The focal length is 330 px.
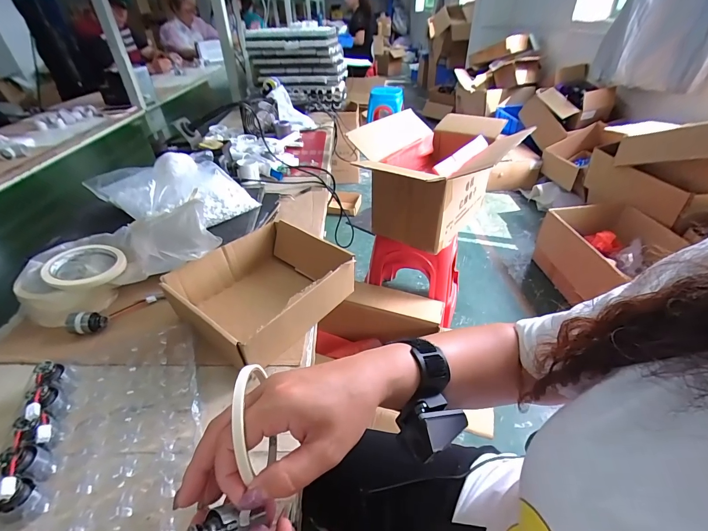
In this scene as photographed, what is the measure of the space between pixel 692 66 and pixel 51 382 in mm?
2672

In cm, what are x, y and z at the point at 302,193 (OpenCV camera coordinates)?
(-12.5, -17.5, 80.4)

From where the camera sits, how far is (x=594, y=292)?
144.6cm

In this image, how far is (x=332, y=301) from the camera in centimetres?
48.5

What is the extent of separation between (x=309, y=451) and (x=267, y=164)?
0.774m

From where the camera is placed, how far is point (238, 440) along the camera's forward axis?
205 millimetres

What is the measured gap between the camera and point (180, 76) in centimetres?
206.3

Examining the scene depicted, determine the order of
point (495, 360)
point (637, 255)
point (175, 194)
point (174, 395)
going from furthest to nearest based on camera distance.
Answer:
point (637, 255), point (175, 194), point (174, 395), point (495, 360)

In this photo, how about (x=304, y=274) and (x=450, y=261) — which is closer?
(x=304, y=274)

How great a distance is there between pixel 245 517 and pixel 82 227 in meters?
0.660

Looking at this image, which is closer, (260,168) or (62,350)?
(62,350)

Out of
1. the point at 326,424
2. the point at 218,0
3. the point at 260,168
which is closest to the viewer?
the point at 326,424

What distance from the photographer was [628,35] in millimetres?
1855

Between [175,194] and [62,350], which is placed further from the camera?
[175,194]

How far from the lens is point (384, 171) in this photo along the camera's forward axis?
2.667ft

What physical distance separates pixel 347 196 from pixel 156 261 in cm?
186.7

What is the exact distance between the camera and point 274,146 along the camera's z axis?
996 mm

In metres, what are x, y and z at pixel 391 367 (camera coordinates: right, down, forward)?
(0.030, 0.081, 0.263)

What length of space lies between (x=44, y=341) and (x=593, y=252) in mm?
1764

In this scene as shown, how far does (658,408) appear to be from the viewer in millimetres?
174

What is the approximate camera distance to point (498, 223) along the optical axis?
2.026 metres

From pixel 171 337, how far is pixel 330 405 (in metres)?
0.303

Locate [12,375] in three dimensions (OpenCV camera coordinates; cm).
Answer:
(-41.9, 13.5, 40.5)
